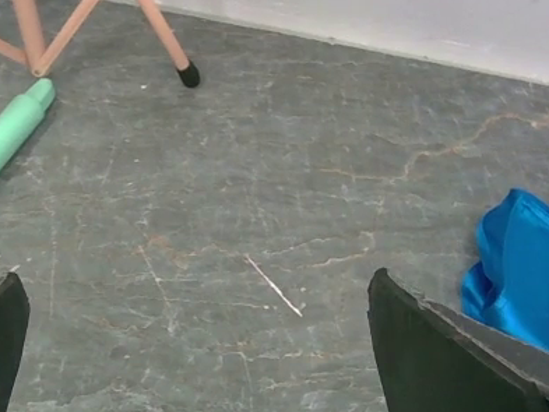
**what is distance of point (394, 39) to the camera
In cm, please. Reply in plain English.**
From where the picture was taken, point (394, 39) is about 68.5 cm away.

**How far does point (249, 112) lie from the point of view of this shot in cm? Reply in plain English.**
The photo places point (249, 112) at a depth of 60.1 cm.

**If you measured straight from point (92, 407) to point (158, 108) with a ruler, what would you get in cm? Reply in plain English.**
A straight line from point (92, 407) to point (158, 108) would be 29.8 cm long.

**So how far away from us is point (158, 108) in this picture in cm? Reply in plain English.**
The depth of point (158, 108) is 59.0 cm.

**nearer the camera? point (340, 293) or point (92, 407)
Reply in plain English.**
Of point (340, 293) and point (92, 407), nearest the camera position is point (92, 407).

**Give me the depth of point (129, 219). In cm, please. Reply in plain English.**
From the lens, point (129, 219) is about 51.0 cm away.

